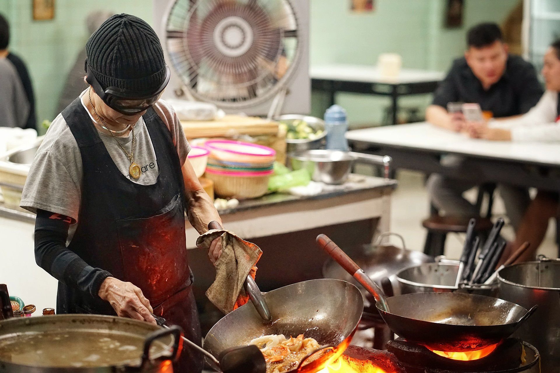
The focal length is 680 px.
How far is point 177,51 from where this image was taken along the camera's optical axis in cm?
305

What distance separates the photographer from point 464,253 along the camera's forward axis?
233 centimetres

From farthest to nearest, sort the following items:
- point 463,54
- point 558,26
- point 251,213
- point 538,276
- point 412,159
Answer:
point 463,54 > point 558,26 > point 412,159 > point 251,213 > point 538,276

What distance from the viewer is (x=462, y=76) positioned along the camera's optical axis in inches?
191

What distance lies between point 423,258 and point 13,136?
1783mm

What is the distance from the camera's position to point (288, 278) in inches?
117

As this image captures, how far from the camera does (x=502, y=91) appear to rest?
477 cm

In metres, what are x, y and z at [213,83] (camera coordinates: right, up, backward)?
(-0.31, 0.48, -3.17)

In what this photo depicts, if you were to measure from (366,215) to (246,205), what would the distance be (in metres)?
0.66

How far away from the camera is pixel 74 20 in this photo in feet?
20.4

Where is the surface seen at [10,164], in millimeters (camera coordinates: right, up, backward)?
(-947, 78, -2377)

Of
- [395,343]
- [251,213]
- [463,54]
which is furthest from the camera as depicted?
[463,54]

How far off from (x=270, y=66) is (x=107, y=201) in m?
1.76

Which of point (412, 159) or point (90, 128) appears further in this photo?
point (412, 159)

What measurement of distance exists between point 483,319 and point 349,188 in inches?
49.4

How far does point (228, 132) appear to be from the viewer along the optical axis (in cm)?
296

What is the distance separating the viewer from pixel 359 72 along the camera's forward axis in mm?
7816

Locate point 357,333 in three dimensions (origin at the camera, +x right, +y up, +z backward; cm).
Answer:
(25, -47, -216)

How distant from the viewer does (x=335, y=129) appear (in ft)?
10.9

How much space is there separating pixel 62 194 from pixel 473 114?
3.25 m

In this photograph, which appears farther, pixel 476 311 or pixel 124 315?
pixel 476 311

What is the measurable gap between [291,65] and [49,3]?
3623 mm

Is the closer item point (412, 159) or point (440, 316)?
point (440, 316)
